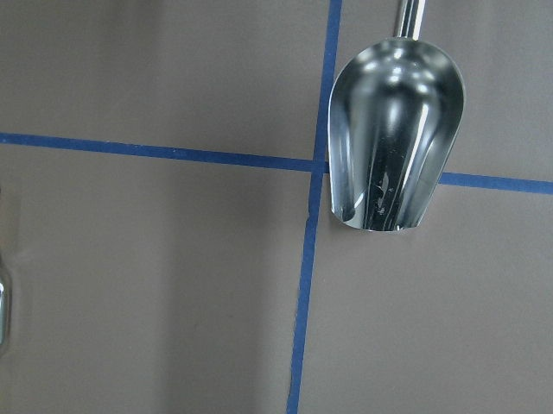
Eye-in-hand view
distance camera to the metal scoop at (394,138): 301mm
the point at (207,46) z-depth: 344mm
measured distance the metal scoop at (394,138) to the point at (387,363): 191mm
